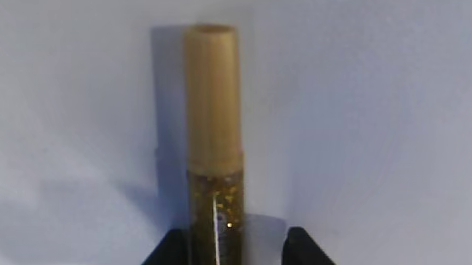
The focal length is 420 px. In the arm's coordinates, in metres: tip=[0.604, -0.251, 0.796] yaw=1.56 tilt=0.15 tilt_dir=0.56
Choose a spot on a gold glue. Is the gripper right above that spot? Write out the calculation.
Gold glue: at (212, 178)
Going straight down, the gripper lands at: (232, 241)
Offset right in the image ≈ -0.006 m
Offset up in the image ≈ 0.026 m
Image right, in the arm's axes = (cos(yaw), sin(yaw)) = (cos(1.56), sin(1.56)) = (0.011, 1.000)
Image up, in the arm's axes = (-sin(yaw), cos(yaw)) = (-1.000, 0.011)
Move = offset right × image right + offset up × image up = -0.006 × (0.011, 1.000) + 0.026 × (-1.000, 0.011) = (-0.026, -0.006) m
New position = tip + move = (0.604, -0.251) + (-0.026, -0.006) = (0.578, -0.257) m
Length of the move = √((-0.026)² + (-0.006)²) = 0.027 m
Lined up (within 0.02 m)? 0.027 ≥ 0.02, so no
